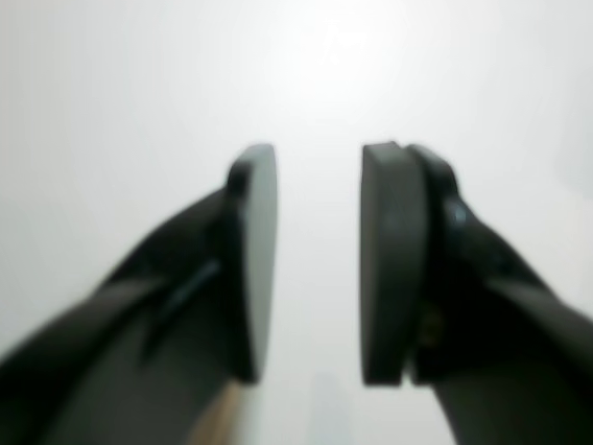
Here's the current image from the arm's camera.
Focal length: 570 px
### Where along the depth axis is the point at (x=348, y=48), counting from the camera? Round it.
~0.19 meters

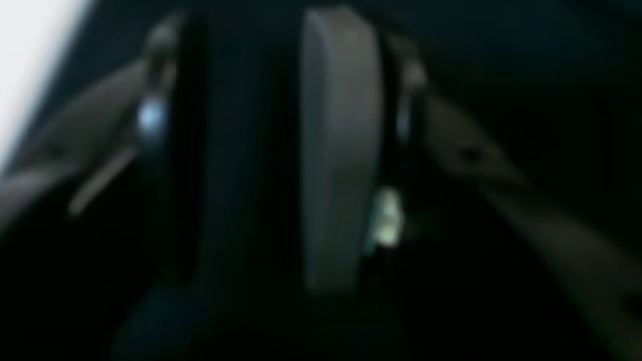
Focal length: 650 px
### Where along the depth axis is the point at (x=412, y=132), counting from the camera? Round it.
~0.09 meters

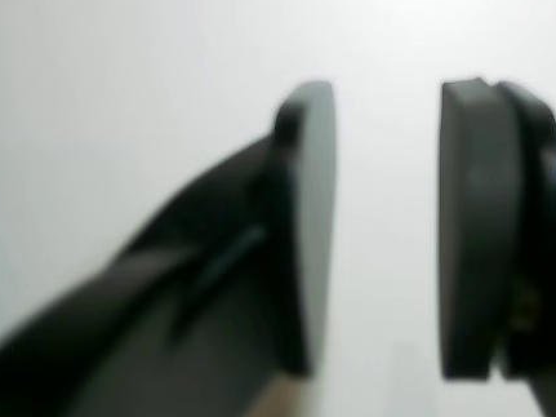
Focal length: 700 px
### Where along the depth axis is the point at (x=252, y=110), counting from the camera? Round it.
~0.17 meters

